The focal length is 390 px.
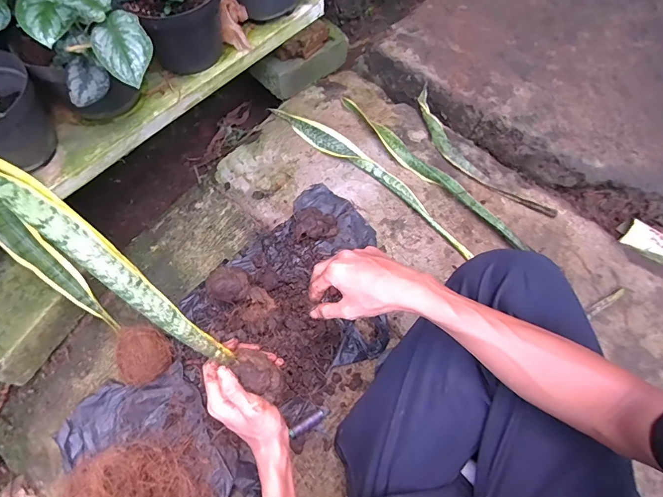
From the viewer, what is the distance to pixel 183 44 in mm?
636

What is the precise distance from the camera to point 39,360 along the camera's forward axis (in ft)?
1.949

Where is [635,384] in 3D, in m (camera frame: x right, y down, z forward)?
(0.277, 0.125, 0.380)

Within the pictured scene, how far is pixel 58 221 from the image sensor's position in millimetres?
268

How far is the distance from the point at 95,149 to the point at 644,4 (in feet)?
4.800

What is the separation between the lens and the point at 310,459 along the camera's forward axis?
1.941 feet

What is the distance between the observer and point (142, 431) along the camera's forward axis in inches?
22.68

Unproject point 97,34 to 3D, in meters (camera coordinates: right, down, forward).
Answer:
(-0.295, -0.268, 0.463)

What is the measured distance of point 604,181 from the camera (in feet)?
2.909

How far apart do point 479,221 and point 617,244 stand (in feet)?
0.875

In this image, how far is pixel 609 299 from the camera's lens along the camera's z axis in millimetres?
721

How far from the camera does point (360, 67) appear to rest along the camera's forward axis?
1072mm

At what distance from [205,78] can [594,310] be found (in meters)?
0.817

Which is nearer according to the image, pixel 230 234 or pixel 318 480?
pixel 318 480

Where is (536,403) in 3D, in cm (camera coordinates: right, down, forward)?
(20.8, 15.8, 41.6)

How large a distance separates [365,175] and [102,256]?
59.9 cm

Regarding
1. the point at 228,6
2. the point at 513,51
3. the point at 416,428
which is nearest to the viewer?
the point at 416,428

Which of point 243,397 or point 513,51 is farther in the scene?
point 513,51

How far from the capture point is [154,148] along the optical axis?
932 millimetres

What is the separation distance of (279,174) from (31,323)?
20.15 inches

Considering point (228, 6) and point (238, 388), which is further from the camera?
point (228, 6)

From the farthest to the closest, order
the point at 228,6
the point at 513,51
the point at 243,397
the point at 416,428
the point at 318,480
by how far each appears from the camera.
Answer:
the point at 513,51 → the point at 228,6 → the point at 318,480 → the point at 416,428 → the point at 243,397

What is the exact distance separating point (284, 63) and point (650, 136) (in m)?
0.833
